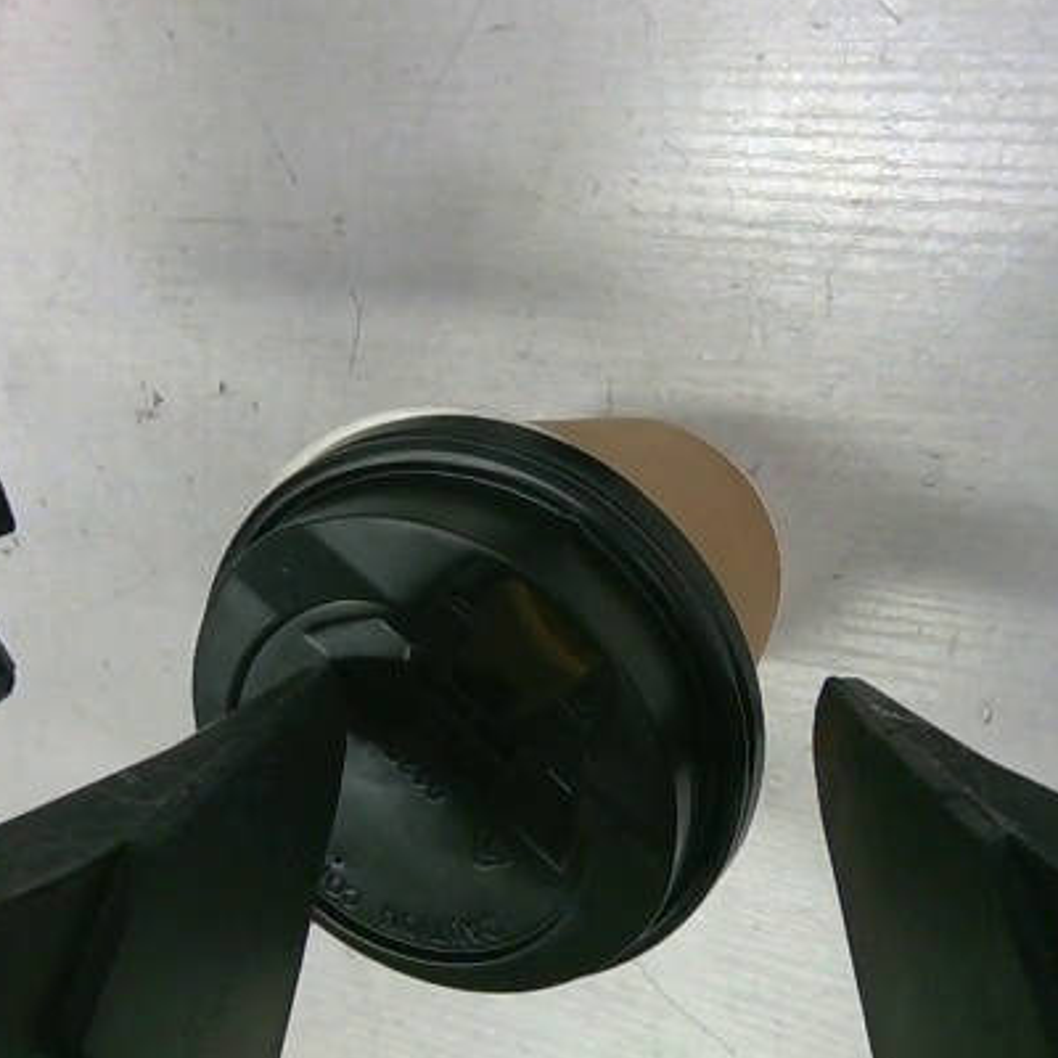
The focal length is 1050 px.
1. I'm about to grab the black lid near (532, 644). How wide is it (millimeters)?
It's about 60 millimeters across.
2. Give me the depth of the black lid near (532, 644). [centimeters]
It's 13.1 centimeters away.
